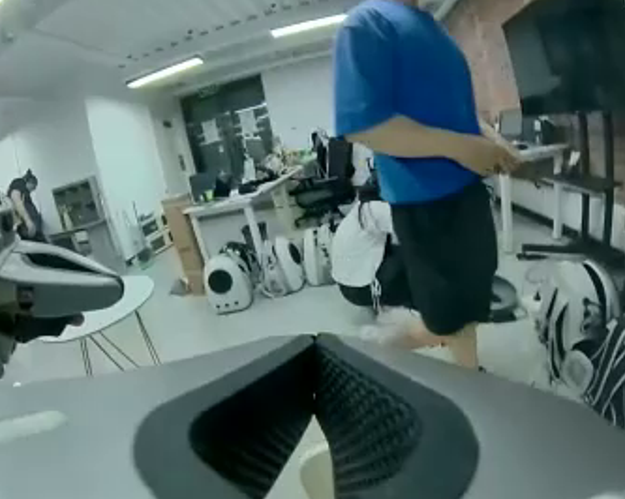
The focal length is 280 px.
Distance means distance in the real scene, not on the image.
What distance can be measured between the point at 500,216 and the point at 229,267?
99.70 inches

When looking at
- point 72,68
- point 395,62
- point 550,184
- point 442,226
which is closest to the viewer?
point 395,62

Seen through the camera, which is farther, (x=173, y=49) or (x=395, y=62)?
(x=173, y=49)

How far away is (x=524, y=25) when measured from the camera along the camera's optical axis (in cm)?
111.0

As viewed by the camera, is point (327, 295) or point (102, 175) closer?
point (327, 295)

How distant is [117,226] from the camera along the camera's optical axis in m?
3.25

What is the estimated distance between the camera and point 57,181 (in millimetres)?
3017

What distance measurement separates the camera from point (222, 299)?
1.98 m

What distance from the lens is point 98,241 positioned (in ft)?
10.46

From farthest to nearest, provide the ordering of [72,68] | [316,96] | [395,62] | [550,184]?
1. [316,96]
2. [72,68]
3. [550,184]
4. [395,62]

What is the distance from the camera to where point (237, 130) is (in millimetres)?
4314

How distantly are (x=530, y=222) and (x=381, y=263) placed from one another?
1779 mm

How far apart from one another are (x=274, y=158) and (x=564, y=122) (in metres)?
2.85

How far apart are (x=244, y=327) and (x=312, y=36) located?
3866 millimetres

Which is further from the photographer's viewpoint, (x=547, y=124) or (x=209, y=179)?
(x=209, y=179)

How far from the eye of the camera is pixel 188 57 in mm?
2918

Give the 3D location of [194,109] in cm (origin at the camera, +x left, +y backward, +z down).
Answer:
(204.8, -422.1, -232.3)

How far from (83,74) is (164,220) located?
2293 millimetres

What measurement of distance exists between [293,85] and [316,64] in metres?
0.50

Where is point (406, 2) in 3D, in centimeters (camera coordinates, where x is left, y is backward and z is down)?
(-24.5, -53.1, -62.0)

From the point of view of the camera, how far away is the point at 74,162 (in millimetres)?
2911

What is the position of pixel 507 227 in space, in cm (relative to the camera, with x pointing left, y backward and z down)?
(-142.2, -182.5, -11.2)

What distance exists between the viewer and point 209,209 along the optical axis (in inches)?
79.98
